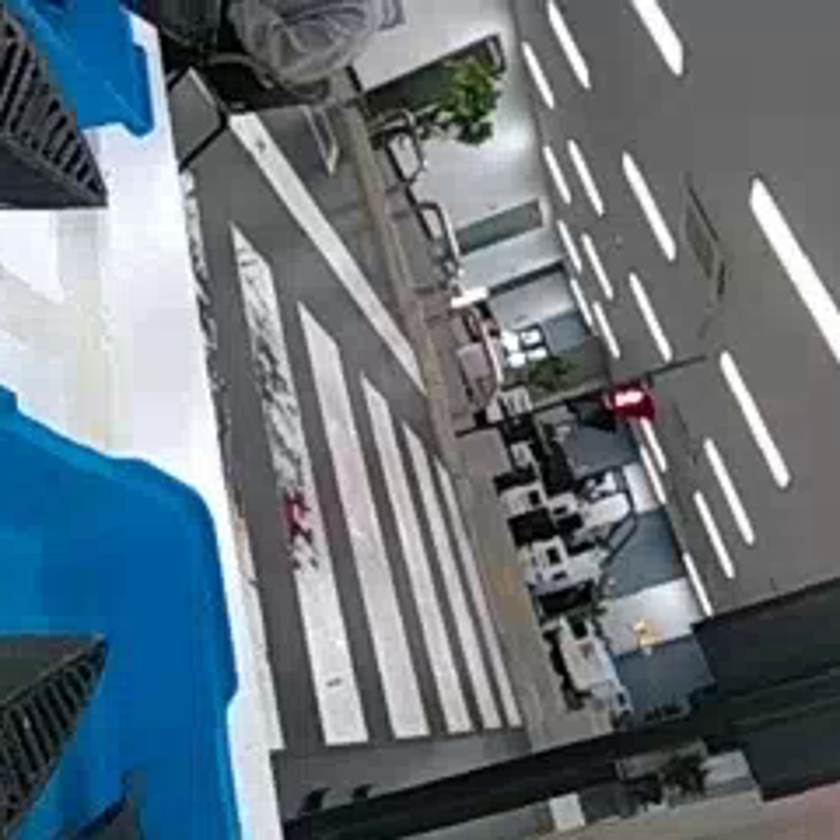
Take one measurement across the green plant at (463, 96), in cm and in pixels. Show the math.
Real size ≈ 79.4 cm
Opposite edges: (453, 138), (473, 60)
Apparent size = sqrt((473 - 453)^2 + (138 - 60)^2) = 81 px
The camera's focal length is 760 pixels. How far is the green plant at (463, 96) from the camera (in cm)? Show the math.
Distance = focal length * real size / apparent size = 760 * 79.4 / 81 = 745.0 cm
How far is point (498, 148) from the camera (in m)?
7.951
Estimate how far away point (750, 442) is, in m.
6.879
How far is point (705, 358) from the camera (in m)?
7.093
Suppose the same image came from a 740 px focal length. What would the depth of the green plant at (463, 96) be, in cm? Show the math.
Distance = focal length * real size / apparent size = 740 * 79.4 / 81 = 725.4 cm
